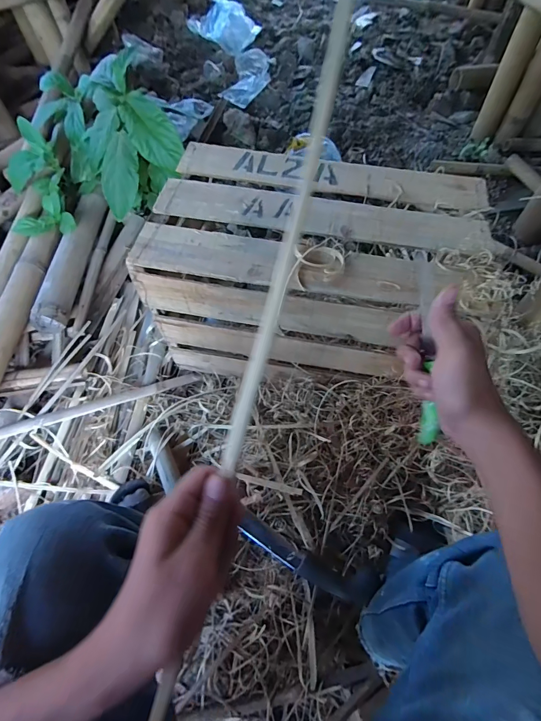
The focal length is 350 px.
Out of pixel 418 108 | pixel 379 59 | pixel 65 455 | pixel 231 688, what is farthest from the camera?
pixel 379 59

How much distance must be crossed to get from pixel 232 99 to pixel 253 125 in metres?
0.176

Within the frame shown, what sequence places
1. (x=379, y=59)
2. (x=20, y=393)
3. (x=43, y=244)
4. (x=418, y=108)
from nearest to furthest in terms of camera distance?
1. (x=20, y=393)
2. (x=43, y=244)
3. (x=418, y=108)
4. (x=379, y=59)

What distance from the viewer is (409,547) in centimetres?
61.7

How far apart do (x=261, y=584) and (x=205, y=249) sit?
60.4 centimetres

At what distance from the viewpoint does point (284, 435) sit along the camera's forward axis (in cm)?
72.2

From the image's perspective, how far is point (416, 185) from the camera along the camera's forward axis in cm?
65.0

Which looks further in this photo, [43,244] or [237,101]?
[237,101]

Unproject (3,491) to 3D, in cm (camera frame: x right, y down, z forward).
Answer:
(-56.6, 27.7, 73.9)

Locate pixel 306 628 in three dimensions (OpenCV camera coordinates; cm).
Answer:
(6.3, 46.3, 60.2)

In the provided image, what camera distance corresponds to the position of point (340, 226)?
60.5 centimetres

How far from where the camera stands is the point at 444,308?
0.276 meters

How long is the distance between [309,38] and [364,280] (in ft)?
6.047

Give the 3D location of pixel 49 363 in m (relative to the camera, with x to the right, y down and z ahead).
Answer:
(-0.541, 0.007, 0.852)

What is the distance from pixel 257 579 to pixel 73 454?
47.6cm

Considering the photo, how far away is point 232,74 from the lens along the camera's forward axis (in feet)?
4.940

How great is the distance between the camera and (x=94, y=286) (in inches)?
37.26

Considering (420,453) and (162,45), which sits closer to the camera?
(420,453)

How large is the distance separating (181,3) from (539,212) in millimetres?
2106

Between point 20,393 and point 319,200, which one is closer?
point 319,200

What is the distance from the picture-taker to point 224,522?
23.8 centimetres

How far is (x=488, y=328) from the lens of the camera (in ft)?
1.719

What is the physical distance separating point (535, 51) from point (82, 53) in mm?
1620
